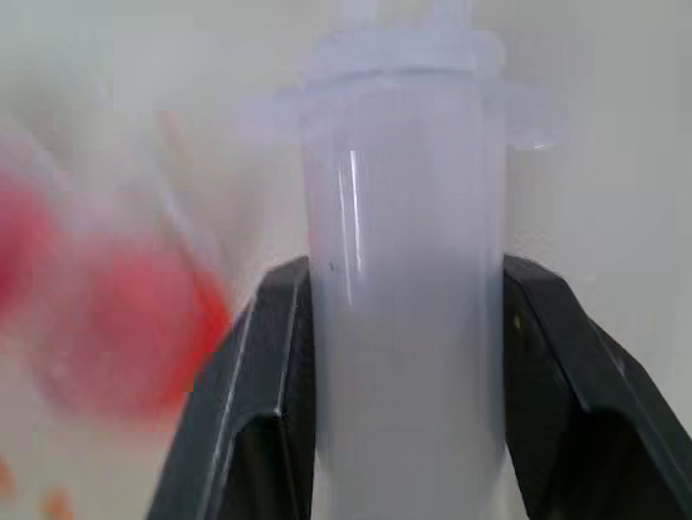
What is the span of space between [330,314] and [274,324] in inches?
0.52

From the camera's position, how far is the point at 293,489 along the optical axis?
0.213 ft

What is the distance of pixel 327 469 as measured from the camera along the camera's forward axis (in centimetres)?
8.2

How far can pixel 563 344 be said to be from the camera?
2.49 inches

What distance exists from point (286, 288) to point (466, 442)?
0.037 metres

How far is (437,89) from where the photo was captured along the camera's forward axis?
2.97 inches

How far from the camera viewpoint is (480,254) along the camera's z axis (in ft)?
0.251

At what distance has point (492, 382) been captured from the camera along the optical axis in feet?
0.255

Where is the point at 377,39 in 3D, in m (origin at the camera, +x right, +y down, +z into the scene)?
(0.005, -0.035, 0.078)

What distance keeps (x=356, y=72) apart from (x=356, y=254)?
29 millimetres

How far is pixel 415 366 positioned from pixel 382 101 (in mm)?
41

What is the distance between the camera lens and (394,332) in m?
0.076

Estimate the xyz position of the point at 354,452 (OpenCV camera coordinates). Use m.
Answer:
(0.001, 0.031, 0.080)

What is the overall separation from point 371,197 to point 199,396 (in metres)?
0.038

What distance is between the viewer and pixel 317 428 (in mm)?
82

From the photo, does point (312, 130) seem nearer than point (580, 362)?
No

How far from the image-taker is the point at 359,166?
78 mm

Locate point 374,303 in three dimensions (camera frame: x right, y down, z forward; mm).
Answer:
(4, 7, 77)
